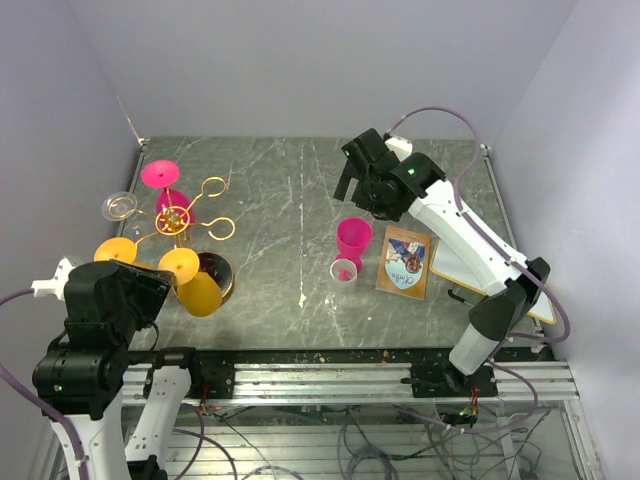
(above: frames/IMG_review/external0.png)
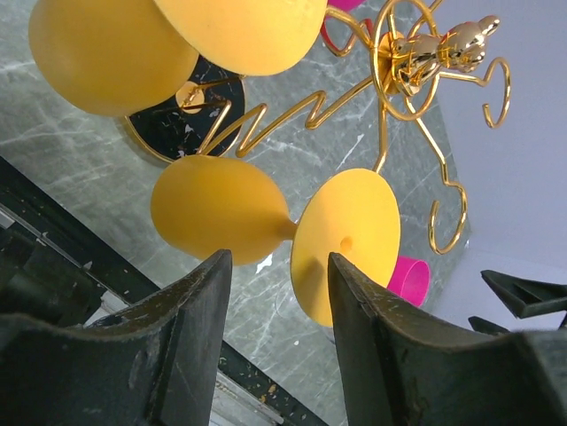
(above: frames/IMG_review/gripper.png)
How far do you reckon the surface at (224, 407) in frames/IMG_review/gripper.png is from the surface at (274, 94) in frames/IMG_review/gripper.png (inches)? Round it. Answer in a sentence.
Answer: The surface at (224, 407) in frames/IMG_review/gripper.png and the surface at (274, 94) in frames/IMG_review/gripper.png are 19 inches apart.
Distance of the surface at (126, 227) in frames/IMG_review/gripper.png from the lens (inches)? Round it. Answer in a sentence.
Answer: The surface at (126, 227) in frames/IMG_review/gripper.png sits 15 inches from the camera.
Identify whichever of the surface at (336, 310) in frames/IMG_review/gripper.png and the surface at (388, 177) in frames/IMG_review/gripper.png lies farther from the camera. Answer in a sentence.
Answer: Between the surface at (336, 310) in frames/IMG_review/gripper.png and the surface at (388, 177) in frames/IMG_review/gripper.png, the greater distance from the camera belongs to the surface at (388, 177) in frames/IMG_review/gripper.png.
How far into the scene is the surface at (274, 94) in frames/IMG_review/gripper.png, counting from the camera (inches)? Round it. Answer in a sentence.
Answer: The range from the camera to the surface at (274, 94) in frames/IMG_review/gripper.png is 19 inches.
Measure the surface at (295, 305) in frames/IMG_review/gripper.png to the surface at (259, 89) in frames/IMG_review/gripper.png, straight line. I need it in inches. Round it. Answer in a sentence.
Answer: The estimated distance from the surface at (259, 89) in frames/IMG_review/gripper.png to the surface at (295, 305) in frames/IMG_review/gripper.png is 14 inches.
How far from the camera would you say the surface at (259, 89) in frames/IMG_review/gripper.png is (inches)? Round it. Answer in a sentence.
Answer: From the lens, the surface at (259, 89) in frames/IMG_review/gripper.png is about 19 inches away.
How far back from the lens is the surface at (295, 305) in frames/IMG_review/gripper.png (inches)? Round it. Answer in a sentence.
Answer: The surface at (295, 305) in frames/IMG_review/gripper.png is at a depth of 23 inches.
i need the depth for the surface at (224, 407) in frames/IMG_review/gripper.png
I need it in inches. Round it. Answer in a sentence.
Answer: Judging by eye, the surface at (224, 407) in frames/IMG_review/gripper.png is 21 inches from the camera.
